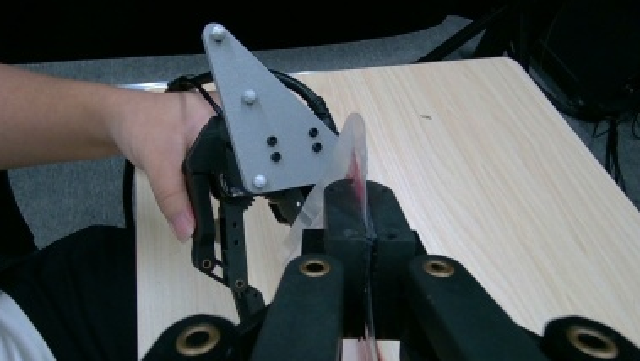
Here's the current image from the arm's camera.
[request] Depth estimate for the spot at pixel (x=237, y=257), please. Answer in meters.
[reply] approximately 0.208 meters
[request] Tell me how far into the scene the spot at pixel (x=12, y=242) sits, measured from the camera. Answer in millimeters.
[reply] approximately 446 millimeters
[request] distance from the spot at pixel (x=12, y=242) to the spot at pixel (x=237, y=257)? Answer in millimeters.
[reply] approximately 406 millimeters
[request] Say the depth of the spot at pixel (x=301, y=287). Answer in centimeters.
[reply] approximately 6.7 centimeters
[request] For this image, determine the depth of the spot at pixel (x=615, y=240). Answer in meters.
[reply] approximately 0.432 meters
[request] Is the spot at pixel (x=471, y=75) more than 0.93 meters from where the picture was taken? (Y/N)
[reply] N
